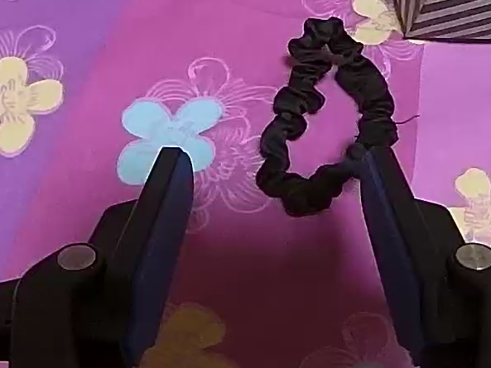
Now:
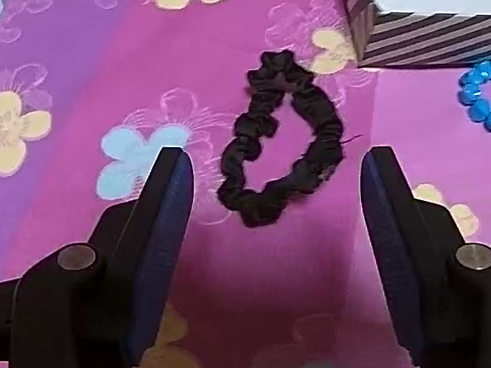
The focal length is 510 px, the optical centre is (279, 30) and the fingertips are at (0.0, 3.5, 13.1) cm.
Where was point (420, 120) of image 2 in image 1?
[465, 98]
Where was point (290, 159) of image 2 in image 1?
[336, 139]
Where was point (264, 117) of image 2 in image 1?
[309, 92]
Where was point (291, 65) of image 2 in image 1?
[340, 34]
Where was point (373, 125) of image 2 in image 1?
[419, 103]
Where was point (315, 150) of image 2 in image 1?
[368, 130]
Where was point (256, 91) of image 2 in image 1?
[298, 62]
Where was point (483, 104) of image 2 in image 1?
out of view
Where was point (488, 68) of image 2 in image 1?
out of view
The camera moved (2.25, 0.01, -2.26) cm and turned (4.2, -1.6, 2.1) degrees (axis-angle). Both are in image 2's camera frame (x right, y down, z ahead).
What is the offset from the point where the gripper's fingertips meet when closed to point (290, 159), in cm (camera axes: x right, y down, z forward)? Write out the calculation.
Match in image 1: (336, 139)
Lens distortion: small
With the camera's turn undone = (336, 139) rotated by (-4.2, 1.6, -2.1) degrees = (356, 177)
Shift in x = 356 - 290 = 66 px
Pixels from centre = 356 - 279 = 77 px
Depth = (focal length * move right - pixels from centre * move ahead) / shift = (510 * 2.25 - 77 * (-2.26)) / 66 = (1147.5 - (-174.02)) / 66 = 1321.52 / 66 = 20.0 cm
Right of the camera = (x - centre x) * depth / focal length = (290 - 279) * 20.0 / 510 = 0.4 cm
Down from the camera = (y - centre y) * depth / focal length = (159 - 30) * 20.0 / 510 = 5.1 cm
Offset = (right, down, depth) - fingertips = (0.4, 5.1, 20.0) - (0.0, 3.5, 13.1) = (0.4, 1.6, 6.9) cm
Between the fingers? no
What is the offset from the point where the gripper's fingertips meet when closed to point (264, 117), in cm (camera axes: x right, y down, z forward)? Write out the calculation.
Match in image 1: (309, 92)
Lens distortion: small
With the camera's turn undone = (309, 92) rotated by (-4.2, 1.6, -2.1) degrees = (327, 129)
Shift in x = 327 - 264 = 63 px
Pixels from centre = 327 - 279 = 48 px
Depth = (focal length * move right - pixels from centre * move ahead) / shift = (510 * 2.25 - 48 * (-2.26)) / 63 = (1147.5 - (-108.48)) / 63 = 1255.98 / 63 = 19.9 cm
Right of the camera = (x - centre x) * depth / focal length = (264 - 279) * 19.9 / 510 = -0.6 cm
Down from the camera = (y - centre y) * depth / focal length = (117 - 30) * 19.9 / 510 = 3.4 cm
Offset = (right, down, depth) - fingertips = (-0.6, 3.4, 19.9) - (0.0, 3.5, 13.1) = (-0.6, -0.1, 6.8) cm
Between the fingers? no
